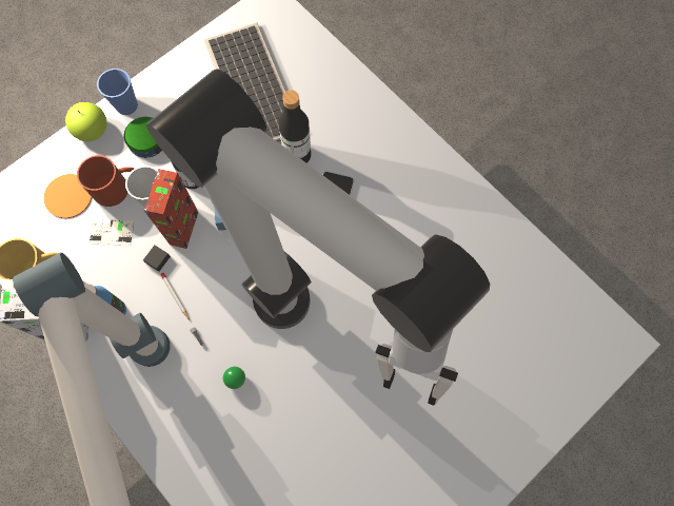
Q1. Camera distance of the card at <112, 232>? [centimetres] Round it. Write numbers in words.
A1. One hundred thirty-three centimetres.

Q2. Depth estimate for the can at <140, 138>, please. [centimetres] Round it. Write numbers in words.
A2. One hundred thirty-six centimetres.

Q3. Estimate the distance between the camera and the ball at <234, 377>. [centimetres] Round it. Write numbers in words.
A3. One hundred twenty centimetres.

